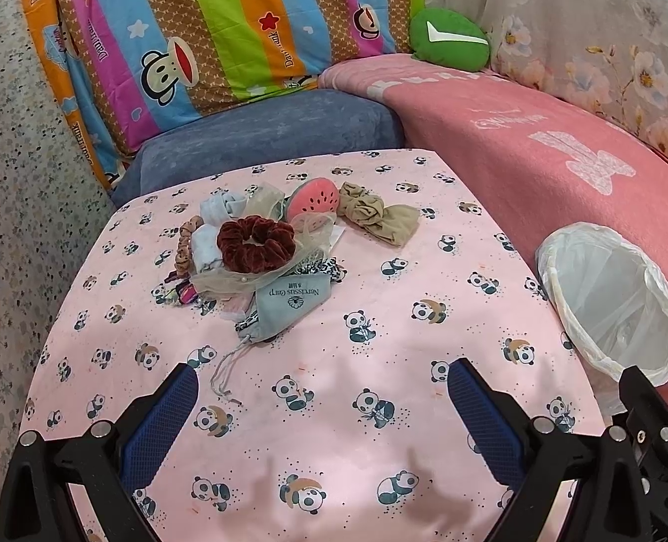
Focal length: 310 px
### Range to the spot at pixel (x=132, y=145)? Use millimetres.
786

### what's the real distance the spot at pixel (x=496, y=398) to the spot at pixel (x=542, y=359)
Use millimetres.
223

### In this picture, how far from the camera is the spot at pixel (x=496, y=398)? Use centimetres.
8.2

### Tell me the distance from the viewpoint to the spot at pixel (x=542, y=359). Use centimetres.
23.8

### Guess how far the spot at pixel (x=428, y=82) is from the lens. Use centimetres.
77.2

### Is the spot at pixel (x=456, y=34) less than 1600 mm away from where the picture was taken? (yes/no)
Yes.

